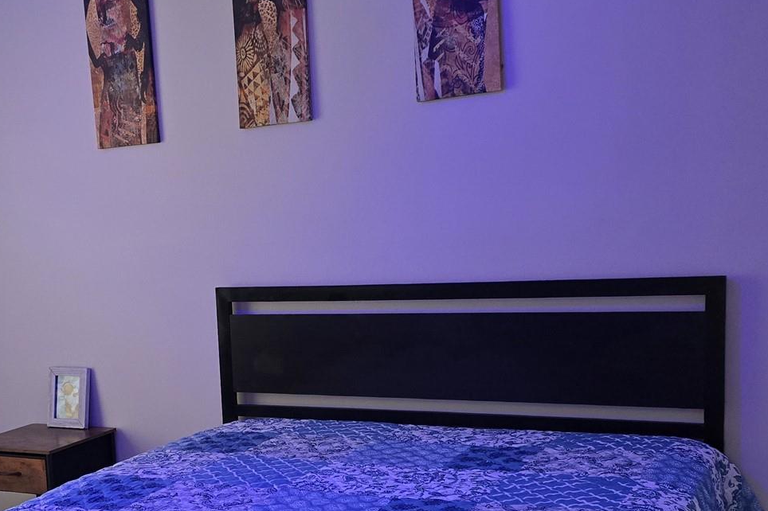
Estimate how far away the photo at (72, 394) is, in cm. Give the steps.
Endpoints: (70, 366), (68, 428)
Physical span ≈ 23.3 cm
Span in pixels = √((70 − 68)² + (428 − 366)²) = 62 px
Focal length ≈ 1080 px
Depth = focal length × physical span ÷ span in pixels = 1080 × 23.3 ÷ 62 = 405.9 cm
